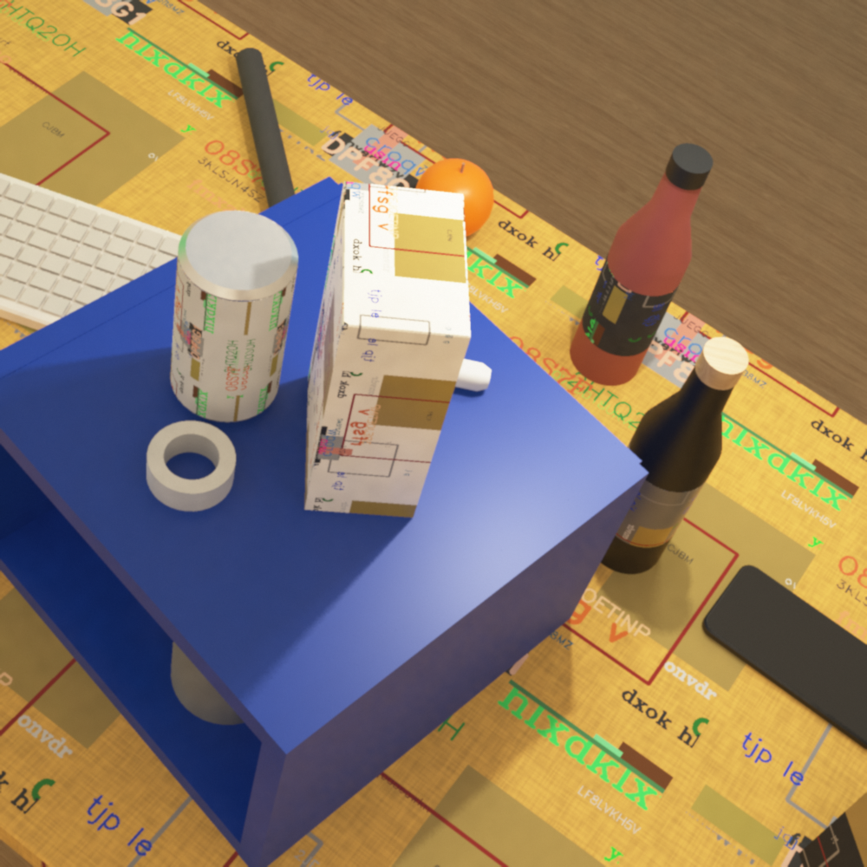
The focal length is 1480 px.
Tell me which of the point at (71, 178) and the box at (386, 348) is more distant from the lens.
the point at (71, 178)
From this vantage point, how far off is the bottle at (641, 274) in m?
1.11 m
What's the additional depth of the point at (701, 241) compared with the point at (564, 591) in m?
1.51 m
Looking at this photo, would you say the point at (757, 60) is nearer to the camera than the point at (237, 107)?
nope
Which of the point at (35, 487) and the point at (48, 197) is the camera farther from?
the point at (48, 197)
